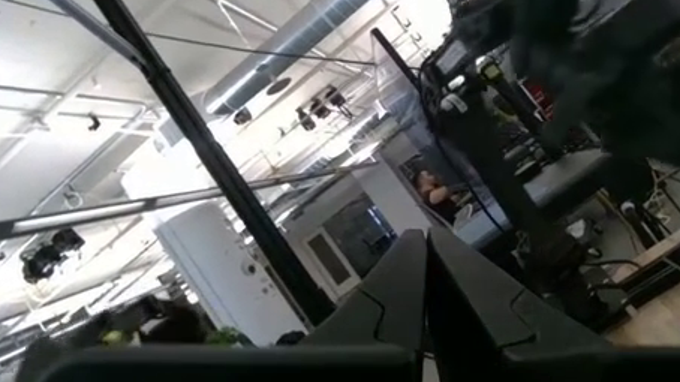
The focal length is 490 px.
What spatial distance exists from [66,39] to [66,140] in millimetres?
869

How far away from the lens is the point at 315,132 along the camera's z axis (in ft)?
15.361

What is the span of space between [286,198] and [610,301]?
4.066 metres

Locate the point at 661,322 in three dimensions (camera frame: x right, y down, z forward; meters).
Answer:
(0.428, 0.176, 0.621)

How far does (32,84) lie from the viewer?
2.661 metres

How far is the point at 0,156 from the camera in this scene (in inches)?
116.09

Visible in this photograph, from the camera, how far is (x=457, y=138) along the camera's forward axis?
0.694m

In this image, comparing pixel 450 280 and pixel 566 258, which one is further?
pixel 566 258

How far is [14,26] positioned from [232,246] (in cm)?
196.0

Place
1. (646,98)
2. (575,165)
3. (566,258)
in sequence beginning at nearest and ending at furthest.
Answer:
(646,98)
(566,258)
(575,165)

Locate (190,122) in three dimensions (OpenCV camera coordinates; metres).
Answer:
(-0.231, -0.109, 0.777)

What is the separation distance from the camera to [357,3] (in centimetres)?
338.1

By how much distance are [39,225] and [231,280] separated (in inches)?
50.14

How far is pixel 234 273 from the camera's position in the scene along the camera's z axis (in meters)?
3.659

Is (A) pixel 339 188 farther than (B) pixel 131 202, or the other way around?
(A) pixel 339 188

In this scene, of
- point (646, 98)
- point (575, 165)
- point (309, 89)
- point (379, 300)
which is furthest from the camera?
point (309, 89)

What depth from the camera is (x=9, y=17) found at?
2239 millimetres

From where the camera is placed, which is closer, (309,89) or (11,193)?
(11,193)

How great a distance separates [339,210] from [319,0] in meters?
1.976

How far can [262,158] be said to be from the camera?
468.1 centimetres

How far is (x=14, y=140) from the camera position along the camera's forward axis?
9.554ft

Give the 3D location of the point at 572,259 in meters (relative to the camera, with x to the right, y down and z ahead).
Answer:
(0.359, 0.106, 0.726)

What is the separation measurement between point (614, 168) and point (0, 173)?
3.310 m
